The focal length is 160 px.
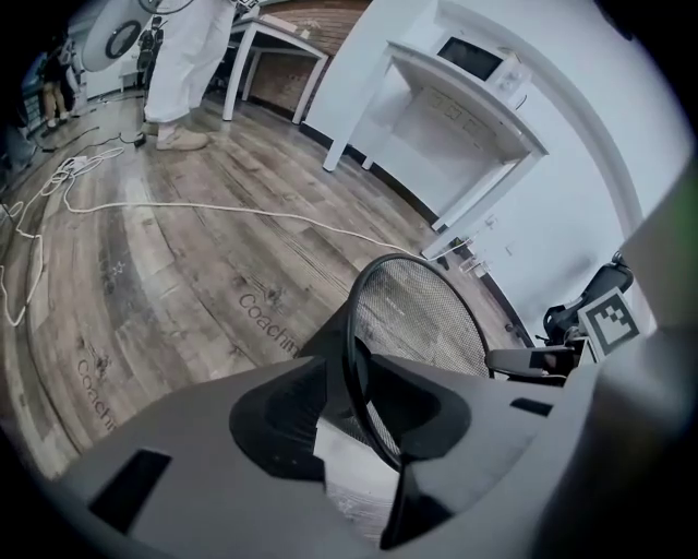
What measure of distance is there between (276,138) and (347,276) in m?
1.131

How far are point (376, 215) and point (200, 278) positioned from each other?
79.6cm

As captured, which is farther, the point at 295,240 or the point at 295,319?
the point at 295,240

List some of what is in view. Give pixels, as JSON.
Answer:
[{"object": "white cable", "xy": [218, 206]}, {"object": "wastebasket", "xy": [421, 311]}]

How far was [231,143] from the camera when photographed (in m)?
0.632

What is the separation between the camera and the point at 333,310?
418mm

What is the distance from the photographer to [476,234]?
106.0 centimetres

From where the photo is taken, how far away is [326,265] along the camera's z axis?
490 millimetres

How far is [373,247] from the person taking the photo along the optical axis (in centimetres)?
65.7

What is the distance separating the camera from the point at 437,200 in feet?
3.620

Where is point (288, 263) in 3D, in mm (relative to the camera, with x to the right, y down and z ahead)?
(-158, -35, 431)

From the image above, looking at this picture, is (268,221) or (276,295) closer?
(276,295)

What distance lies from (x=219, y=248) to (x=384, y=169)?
4.332 feet

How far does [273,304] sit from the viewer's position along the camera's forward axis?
1.161 feet

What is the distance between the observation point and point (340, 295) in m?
0.457

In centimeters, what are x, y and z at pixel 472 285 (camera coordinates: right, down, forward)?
(91.0, 6.4, 101.9)

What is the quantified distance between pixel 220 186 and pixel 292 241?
358 millimetres

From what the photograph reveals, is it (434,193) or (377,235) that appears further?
(434,193)
